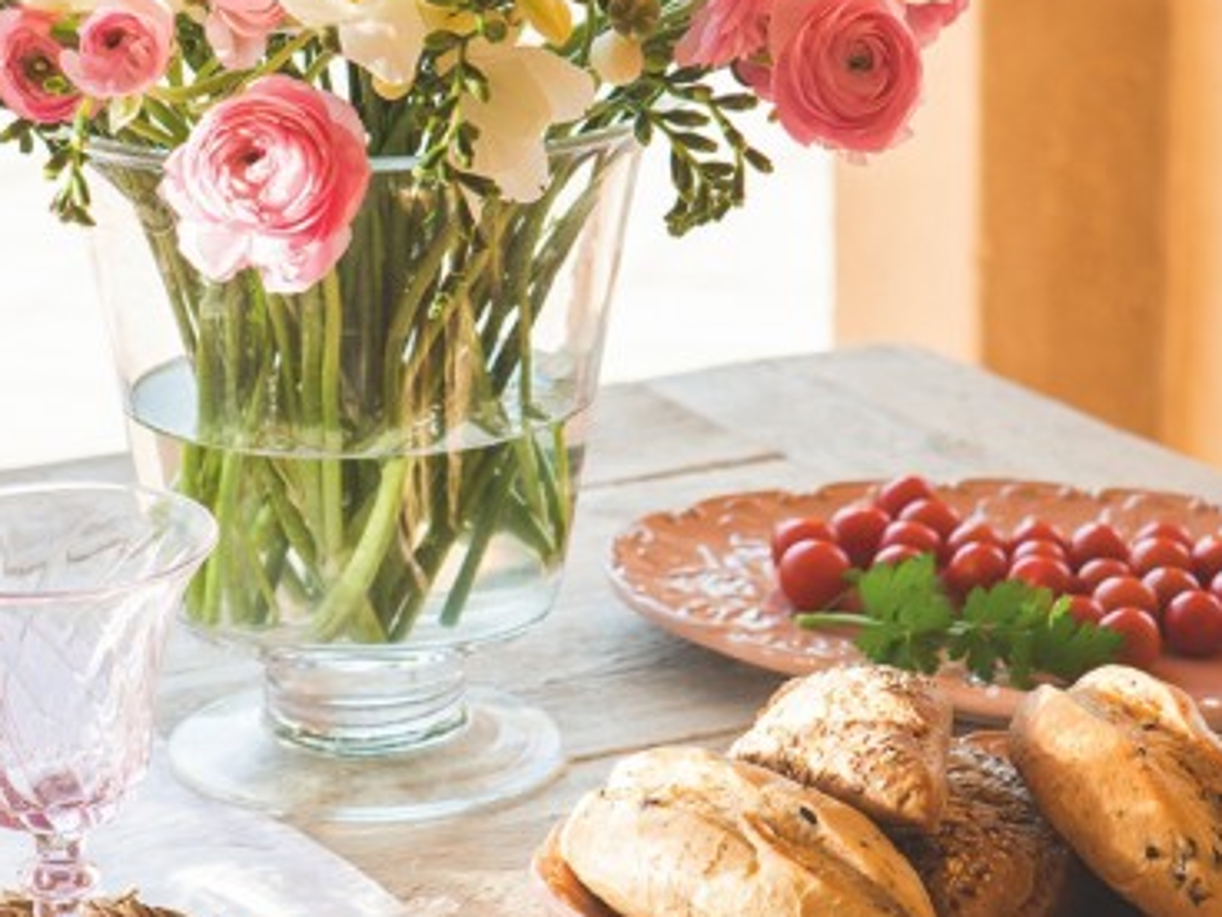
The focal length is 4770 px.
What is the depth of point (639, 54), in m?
1.73
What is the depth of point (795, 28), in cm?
172.9
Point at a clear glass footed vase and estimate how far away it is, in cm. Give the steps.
Location: (370, 473)
Opposite edges: (350, 818), (396, 161)
Size in pixels = √((396 - 350)² + (818 - 161)²) = 659 px
Physical size ≈ 25.2 cm
Depth = focal length × physical size / size in pixels = 4770 × 25.2 / 659 = 182.4 cm
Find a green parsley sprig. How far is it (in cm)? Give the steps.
Location: (967, 629)
Opposite edges: (801, 616), (1120, 649)
Size in pixels = √((1120 - 801)² + (649 - 616)²) = 321 px
Physical size ≈ 12.6 cm
Depth = focal length × physical size / size in pixels = 4770 × 12.6 / 321 = 187.2 cm
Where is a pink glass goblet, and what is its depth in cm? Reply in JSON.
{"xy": [54, 652], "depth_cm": 163.0}
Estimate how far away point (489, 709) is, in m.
1.93
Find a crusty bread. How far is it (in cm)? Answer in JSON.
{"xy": [748, 868], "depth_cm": 161.0}
